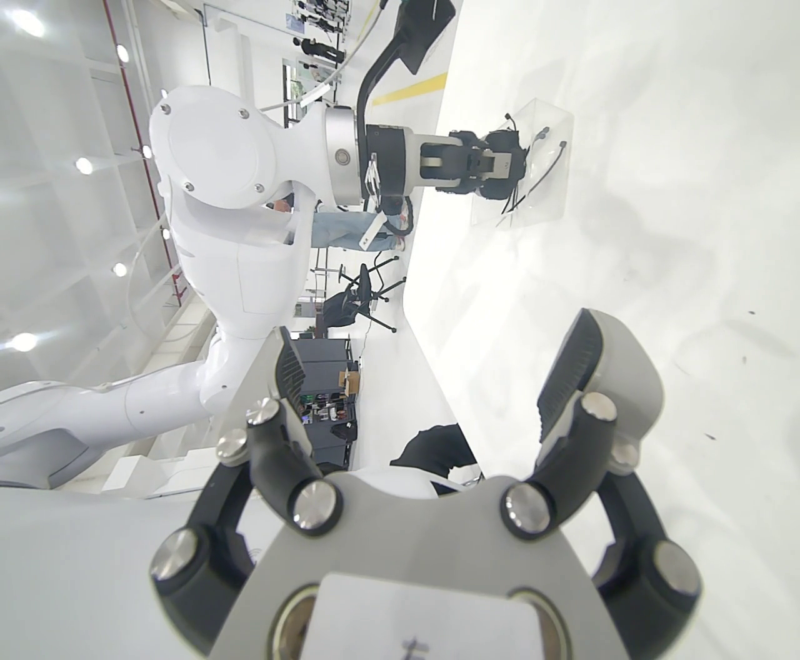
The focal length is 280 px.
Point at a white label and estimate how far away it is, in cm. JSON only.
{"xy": [362, 617], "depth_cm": 4.2}
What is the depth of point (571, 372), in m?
0.087
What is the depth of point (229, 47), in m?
4.971
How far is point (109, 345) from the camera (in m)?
4.518
